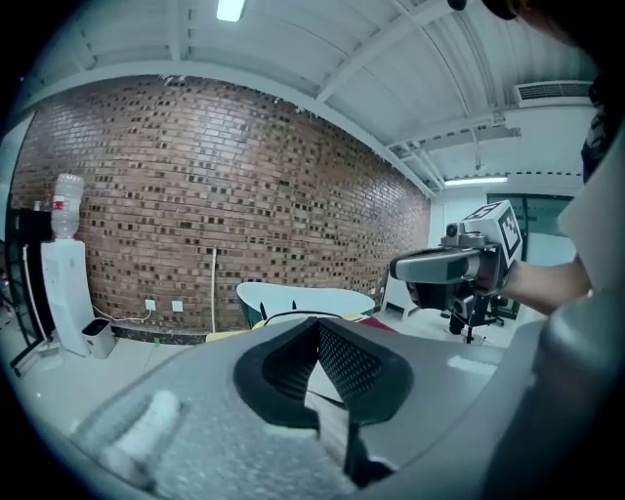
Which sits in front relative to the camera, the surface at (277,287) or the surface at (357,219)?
the surface at (277,287)
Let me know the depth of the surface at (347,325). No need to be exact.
0.1 metres
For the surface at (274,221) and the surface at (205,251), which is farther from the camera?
the surface at (274,221)
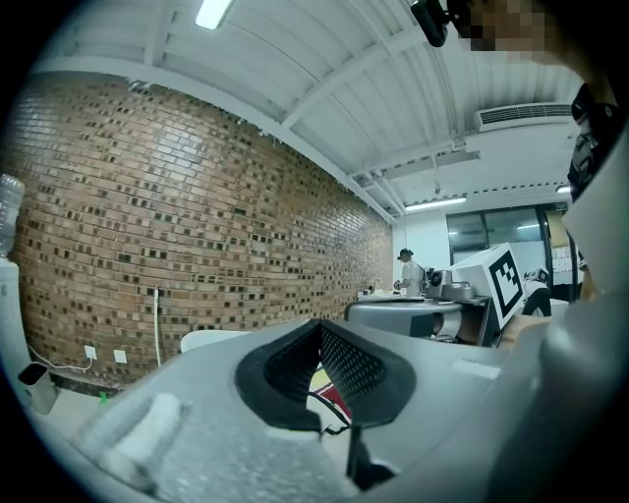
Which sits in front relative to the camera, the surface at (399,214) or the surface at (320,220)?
the surface at (320,220)
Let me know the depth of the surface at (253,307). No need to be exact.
1.1 metres
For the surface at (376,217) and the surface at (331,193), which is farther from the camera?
the surface at (376,217)
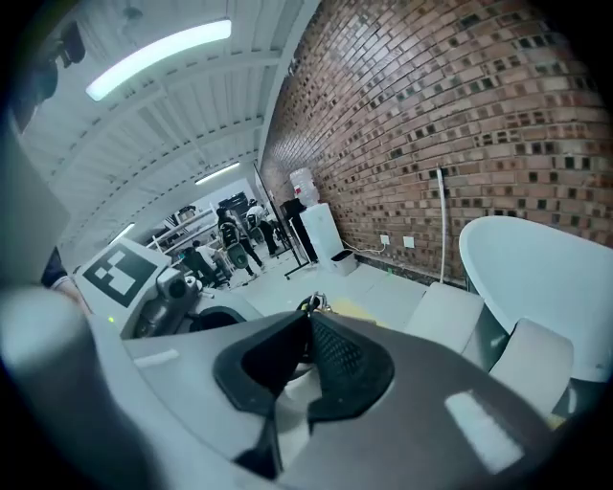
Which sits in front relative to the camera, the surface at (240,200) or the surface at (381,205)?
the surface at (381,205)
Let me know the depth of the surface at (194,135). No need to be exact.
1.8 metres
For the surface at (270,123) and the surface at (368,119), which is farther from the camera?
the surface at (270,123)
